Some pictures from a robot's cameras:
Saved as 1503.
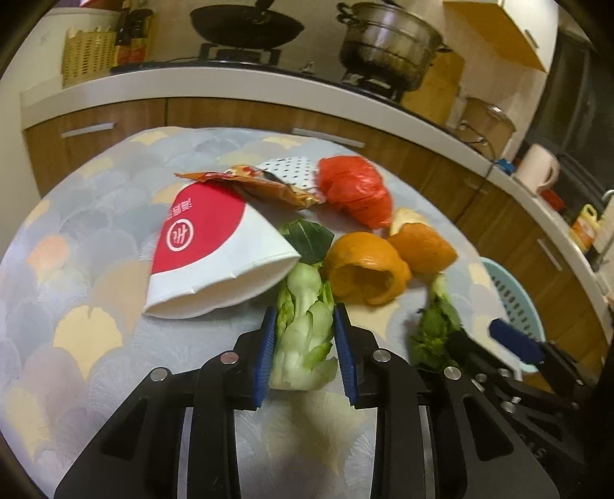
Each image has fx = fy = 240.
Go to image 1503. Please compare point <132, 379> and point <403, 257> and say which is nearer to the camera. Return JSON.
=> {"result": "point <132, 379>"}
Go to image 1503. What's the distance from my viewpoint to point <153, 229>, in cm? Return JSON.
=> {"result_cm": 15.8}
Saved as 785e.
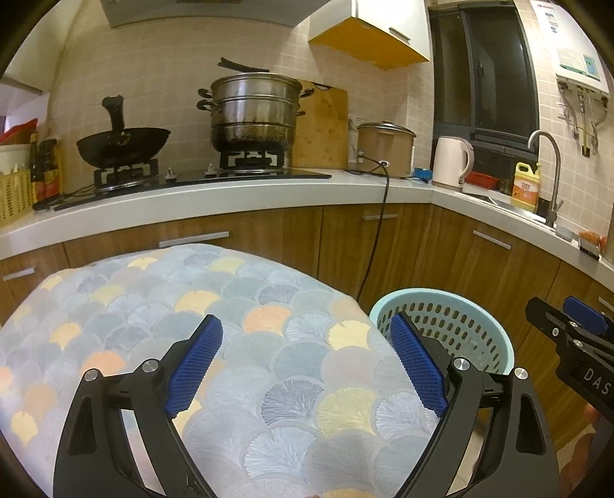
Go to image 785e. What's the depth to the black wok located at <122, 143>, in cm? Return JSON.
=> {"result_cm": 39.5}
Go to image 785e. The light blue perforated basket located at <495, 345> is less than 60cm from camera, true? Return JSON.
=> {"result": true}
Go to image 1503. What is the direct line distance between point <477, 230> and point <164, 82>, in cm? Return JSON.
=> {"result_cm": 102.1}
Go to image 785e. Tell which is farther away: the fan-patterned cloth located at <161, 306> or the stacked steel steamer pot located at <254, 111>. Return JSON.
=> {"result": "stacked steel steamer pot"}
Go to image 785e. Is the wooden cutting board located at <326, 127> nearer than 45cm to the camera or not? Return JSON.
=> {"result": false}
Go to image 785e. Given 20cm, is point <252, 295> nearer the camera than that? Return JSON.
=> {"result": false}
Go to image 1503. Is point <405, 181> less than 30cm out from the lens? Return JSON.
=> {"result": false}
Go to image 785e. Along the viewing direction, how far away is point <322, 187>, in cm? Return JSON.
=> {"result_cm": 51.5}
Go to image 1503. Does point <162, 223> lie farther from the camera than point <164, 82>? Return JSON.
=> {"result": false}
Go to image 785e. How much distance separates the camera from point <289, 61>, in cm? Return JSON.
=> {"result_cm": 82.9}
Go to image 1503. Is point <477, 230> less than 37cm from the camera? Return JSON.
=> {"result": false}
